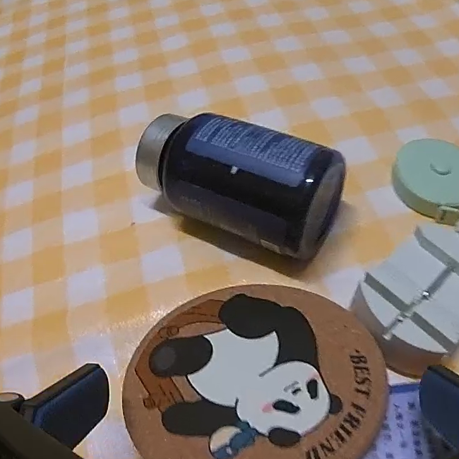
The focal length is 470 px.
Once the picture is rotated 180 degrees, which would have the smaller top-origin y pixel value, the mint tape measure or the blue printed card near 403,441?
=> The blue printed card
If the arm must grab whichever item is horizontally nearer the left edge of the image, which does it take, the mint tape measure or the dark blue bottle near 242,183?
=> The dark blue bottle
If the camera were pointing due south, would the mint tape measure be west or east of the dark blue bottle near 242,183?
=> West
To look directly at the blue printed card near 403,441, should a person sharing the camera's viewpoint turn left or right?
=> Right
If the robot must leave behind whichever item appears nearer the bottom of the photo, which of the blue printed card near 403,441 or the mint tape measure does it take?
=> The mint tape measure
